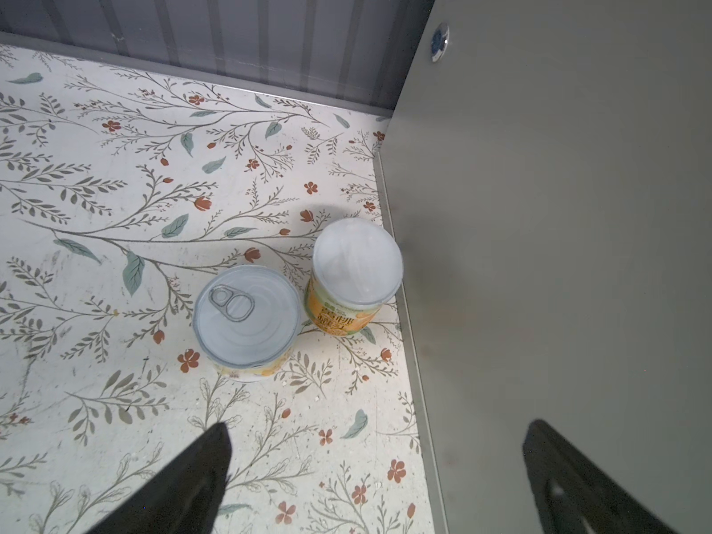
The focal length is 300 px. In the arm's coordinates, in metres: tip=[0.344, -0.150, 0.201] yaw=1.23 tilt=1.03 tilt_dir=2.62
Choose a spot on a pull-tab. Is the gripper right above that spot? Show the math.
Pull-tab: pixel (221, 295)
Where the gripper would land: (309, 451)
Gap right in the picture ≈ -0.081 m
Gap up in the picture ≈ 0.093 m
Picture right, in the arm's axes = (cos(yaw), sin(yaw)) = (cos(1.23), sin(1.23)) = (0.334, 0.942)
Picture up, in the arm's axes = (-sin(yaw), cos(yaw)) = (-0.942, 0.334)
Move = gap right × picture right + gap up × picture up = -0.081 × (0.334, 0.942) + 0.093 × (-0.942, 0.334) = (-0.115, -0.045) m
New position = tip + move = (0.344, -0.150) + (-0.115, -0.045) = (0.229, -0.195) m
Length of the move = √((-0.115)² + (-0.045)²) = 0.123 m
Lined up (within 0.02 m)? 0.123 ≥ 0.02, so no
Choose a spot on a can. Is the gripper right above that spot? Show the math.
Can: pixel (248, 303)
Where the gripper would land: (309, 451)
Gap right in the picture ≈ -0.061 m
Gap up in the picture ≈ 0.090 m
Picture right, in the arm's axes = (cos(yaw), sin(yaw)) = (cos(1.23), sin(1.23)) = (0.334, 0.942)
Picture up, in the arm's axes = (-sin(yaw), cos(yaw)) = (-0.942, 0.334)
Move = gap right × picture right + gap up × picture up = -0.061 × (0.334, 0.942) + 0.090 × (-0.942, 0.334) = (-0.105, -0.027) m
New position = tip + move = (0.344, -0.150) + (-0.105, -0.027) = (0.239, -0.177) m
Length of the move = √((-0.105)² + (-0.027)²) = 0.108 m
Lined up (within 0.02 m)? 0.108 ≥ 0.02, so no
